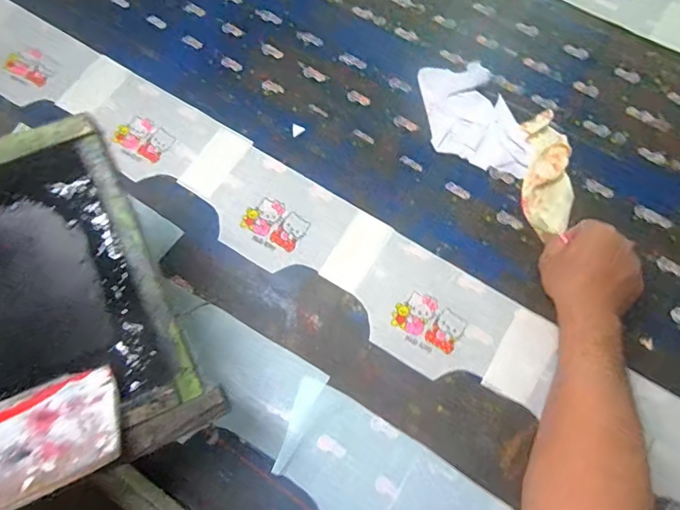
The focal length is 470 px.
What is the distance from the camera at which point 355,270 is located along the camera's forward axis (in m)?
0.592

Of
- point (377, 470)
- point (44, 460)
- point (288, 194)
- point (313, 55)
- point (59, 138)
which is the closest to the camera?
point (44, 460)

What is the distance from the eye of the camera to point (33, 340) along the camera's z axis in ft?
1.362

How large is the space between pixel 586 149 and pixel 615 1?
249 mm

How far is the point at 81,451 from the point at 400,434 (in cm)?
32.9

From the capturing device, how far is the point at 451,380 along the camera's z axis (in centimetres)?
54.5

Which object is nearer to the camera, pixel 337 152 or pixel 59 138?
pixel 59 138

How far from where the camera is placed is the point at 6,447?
35.1 centimetres

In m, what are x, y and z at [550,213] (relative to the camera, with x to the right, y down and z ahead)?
(0.267, -0.053, 0.602)

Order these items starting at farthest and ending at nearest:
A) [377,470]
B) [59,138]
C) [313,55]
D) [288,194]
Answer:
[313,55] → [288,194] → [377,470] → [59,138]

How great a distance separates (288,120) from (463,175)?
254mm

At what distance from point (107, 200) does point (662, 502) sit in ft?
2.107

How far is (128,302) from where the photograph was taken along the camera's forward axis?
0.422 metres

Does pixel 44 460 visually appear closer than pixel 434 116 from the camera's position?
Yes

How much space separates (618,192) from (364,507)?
0.502 metres

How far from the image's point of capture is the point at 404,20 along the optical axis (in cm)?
71.5

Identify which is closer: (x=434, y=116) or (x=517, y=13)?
(x=434, y=116)

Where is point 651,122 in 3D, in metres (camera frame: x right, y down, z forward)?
(0.425, -0.182, 0.653)

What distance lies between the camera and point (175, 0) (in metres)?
0.739

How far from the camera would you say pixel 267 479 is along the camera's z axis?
0.517 m

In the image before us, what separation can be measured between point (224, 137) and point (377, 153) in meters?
0.215

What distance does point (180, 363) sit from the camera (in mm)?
394

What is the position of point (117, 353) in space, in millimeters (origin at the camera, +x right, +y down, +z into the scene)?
(-199, 88, 411)
